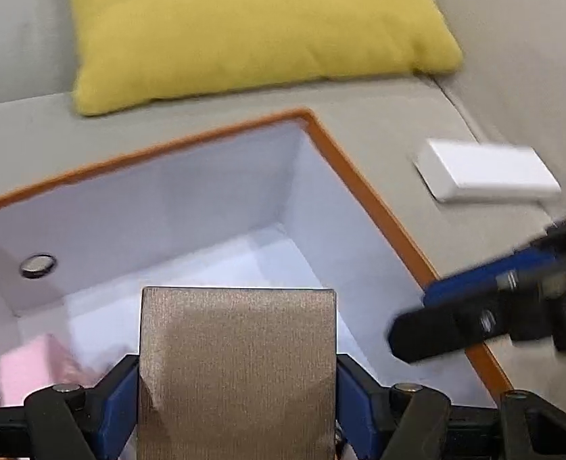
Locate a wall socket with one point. I don't see a wall socket.
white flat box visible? yes
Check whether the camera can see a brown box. yes
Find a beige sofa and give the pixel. (540, 17)
